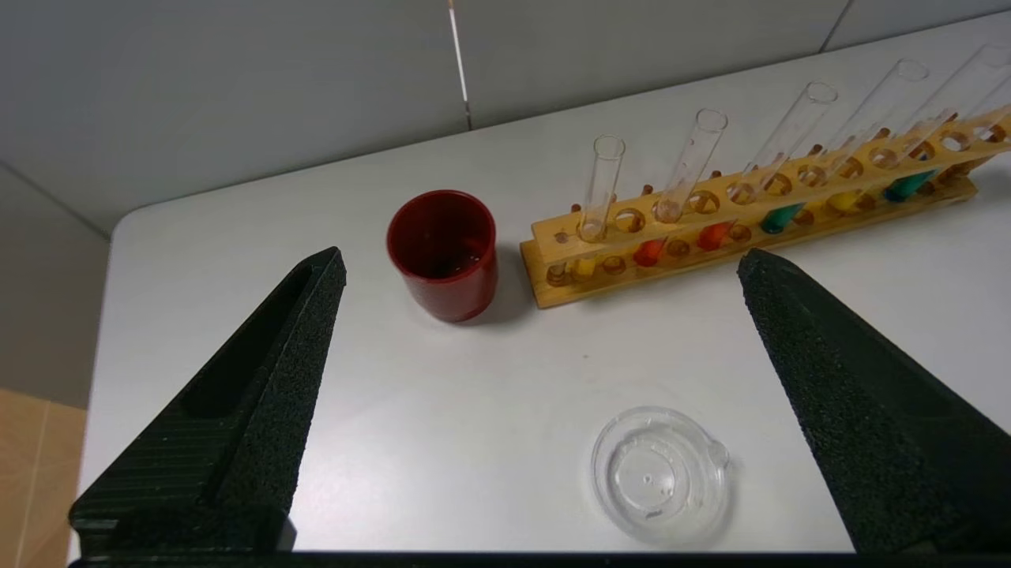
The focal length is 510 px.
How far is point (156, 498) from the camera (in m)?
0.064
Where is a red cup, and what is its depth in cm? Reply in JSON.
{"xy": [441, 244], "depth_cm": 44.4}
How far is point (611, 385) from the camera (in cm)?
40.8
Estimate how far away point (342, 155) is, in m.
0.533
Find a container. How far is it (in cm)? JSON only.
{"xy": [659, 473], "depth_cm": 37.8}
